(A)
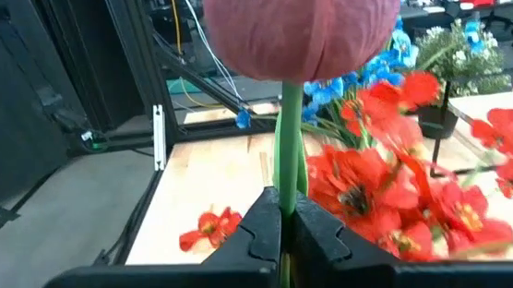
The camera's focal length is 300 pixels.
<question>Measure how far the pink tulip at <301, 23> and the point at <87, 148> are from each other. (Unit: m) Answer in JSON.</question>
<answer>{"answer_m": 0.82}</answer>
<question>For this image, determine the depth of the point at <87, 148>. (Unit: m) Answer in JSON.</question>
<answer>{"answer_m": 0.76}</answer>
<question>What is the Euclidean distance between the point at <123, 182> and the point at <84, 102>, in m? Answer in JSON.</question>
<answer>{"answer_m": 0.94}</answer>
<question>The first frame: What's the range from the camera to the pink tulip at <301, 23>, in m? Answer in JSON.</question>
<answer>{"answer_m": 0.07}</answer>
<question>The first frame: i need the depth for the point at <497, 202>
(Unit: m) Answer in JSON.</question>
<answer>{"answer_m": 0.45}</answer>
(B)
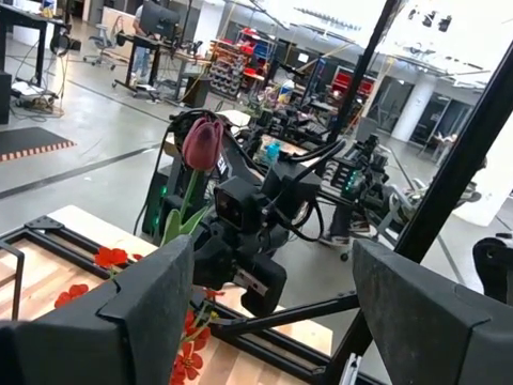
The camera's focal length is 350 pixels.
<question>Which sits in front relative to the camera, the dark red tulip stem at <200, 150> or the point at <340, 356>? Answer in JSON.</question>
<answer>{"answer": "dark red tulip stem at <200, 150>"}</answer>
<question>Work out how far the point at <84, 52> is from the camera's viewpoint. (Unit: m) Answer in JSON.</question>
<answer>{"answer_m": 5.62}</answer>
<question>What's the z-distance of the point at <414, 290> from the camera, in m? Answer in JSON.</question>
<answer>{"answer_m": 0.08}</answer>
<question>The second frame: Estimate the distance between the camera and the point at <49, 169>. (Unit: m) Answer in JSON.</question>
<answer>{"answer_m": 2.70}</answer>
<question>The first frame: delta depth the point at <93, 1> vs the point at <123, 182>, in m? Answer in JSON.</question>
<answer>{"answer_m": 0.33}</answer>
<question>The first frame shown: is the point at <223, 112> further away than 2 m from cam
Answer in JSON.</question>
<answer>{"answer": false}</answer>
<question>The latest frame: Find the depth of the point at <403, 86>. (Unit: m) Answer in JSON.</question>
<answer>{"answer_m": 4.82}</answer>
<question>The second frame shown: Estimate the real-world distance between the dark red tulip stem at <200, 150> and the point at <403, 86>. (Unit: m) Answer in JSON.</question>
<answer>{"answer_m": 5.16}</answer>
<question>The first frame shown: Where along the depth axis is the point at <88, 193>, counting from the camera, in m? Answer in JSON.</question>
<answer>{"answer_m": 2.09}</answer>
